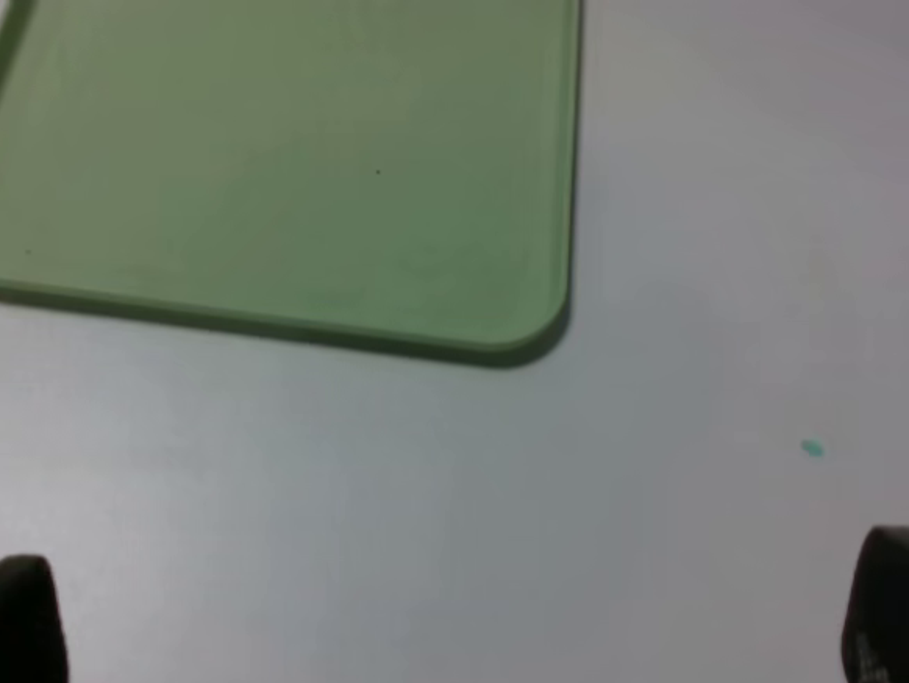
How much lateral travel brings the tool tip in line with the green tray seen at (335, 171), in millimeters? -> 36 millimeters left
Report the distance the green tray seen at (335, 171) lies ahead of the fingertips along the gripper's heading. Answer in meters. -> 0.294 meters
